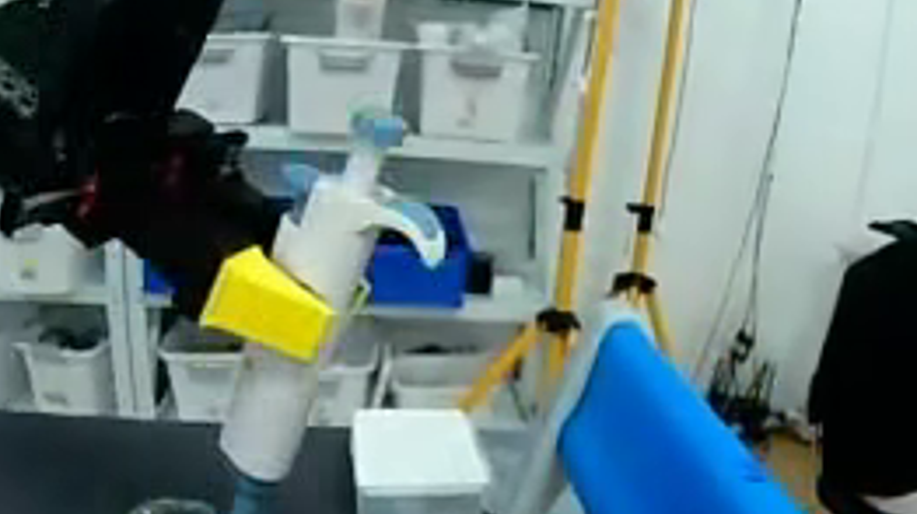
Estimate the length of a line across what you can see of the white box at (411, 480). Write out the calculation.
Actual size ≈ 10.4 cm
Opposite edges: (355, 480), (488, 480)
Size in pixels = 488 − 355 = 133 px
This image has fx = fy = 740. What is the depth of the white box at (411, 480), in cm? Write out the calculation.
Distance from the camera = focal length × actual size / size in pixels = 740 × 10.4 / 133 = 57.9 cm
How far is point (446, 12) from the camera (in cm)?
196.6
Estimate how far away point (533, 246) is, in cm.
236.5
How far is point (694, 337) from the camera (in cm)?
268.8
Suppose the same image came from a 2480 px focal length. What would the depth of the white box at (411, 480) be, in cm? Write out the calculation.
Distance from the camera = focal length × actual size / size in pixels = 2480 × 10.4 / 133 = 193.9 cm
